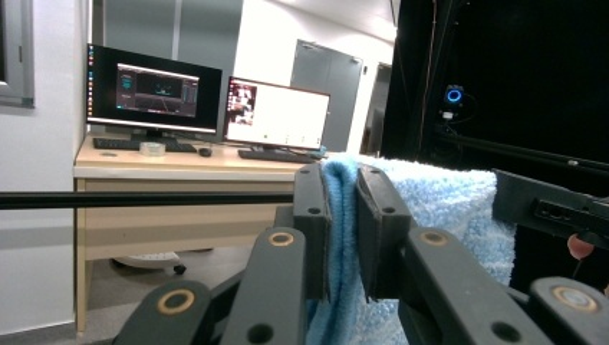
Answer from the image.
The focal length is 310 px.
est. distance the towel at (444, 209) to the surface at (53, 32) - 129 cm
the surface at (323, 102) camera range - 190 cm
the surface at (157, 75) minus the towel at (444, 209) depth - 138 cm
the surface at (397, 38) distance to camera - 134 cm
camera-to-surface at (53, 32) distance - 98 cm
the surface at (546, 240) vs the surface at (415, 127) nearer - The surface at (546, 240)
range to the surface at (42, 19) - 96 cm
